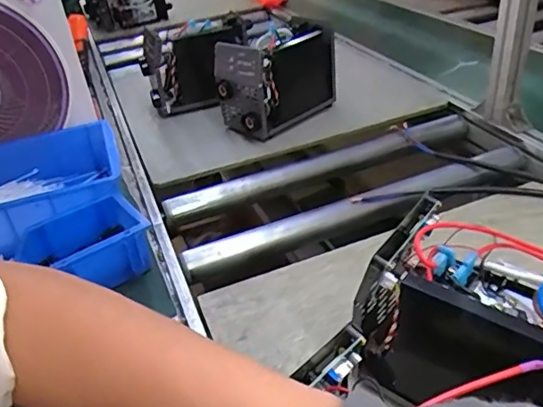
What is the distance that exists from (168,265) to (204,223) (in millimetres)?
231

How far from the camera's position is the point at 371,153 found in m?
0.940

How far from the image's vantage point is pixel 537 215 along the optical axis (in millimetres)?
709

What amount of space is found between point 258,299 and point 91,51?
1.113 metres

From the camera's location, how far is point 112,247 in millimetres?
595

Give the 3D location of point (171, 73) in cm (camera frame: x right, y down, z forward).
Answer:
(-20.7, -27.0, 107.7)

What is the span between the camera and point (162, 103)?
3.611 feet

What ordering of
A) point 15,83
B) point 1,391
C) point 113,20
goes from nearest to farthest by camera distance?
point 1,391, point 15,83, point 113,20

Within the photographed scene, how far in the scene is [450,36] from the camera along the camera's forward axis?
1.560 m

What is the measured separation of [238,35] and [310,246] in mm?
516

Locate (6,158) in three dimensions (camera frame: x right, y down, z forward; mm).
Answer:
(-402, -68, 786)

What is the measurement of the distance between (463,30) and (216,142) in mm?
969

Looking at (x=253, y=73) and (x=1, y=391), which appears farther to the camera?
(x=253, y=73)

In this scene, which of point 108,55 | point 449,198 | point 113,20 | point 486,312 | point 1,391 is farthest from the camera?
point 113,20

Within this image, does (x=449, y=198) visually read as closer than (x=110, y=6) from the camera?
Yes

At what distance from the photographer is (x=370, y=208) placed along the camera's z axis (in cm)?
80.7

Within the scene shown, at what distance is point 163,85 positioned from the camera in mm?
1105

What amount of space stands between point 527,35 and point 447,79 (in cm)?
37.2

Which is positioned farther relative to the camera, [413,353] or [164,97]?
[164,97]

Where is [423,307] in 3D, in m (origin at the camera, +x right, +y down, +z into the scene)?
(0.142, 0.097, 0.484)

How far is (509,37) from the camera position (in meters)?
0.840

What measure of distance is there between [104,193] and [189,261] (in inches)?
5.90

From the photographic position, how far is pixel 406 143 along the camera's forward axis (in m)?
0.949
